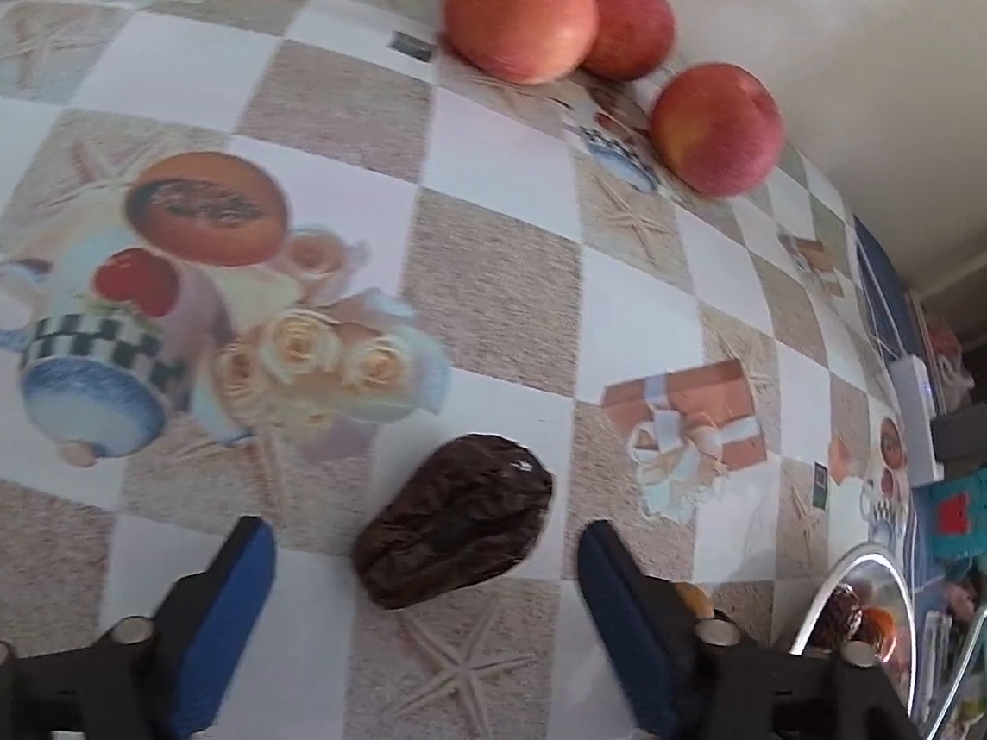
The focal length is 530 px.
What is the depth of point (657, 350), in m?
0.196
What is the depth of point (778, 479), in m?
0.211
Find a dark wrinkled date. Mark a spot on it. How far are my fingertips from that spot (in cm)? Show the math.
Where the fingertips would meet: pixel (419, 520), depth ≈ 13.1 cm
Dark wrinkled date: pixel (467, 517), depth ≈ 12.2 cm
Ahead = object depth - fingertip depth = 12.2 - 13.1 = -0.9 cm
Right of the fingertips ≈ 1.1 cm
Down from the fingertips ≈ -0.3 cm
Total distance = √(ahead² + right² + down²) = √((-0.9)² + 1.1² + (-0.3)²) = 1.5 cm
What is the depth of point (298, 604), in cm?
12.7
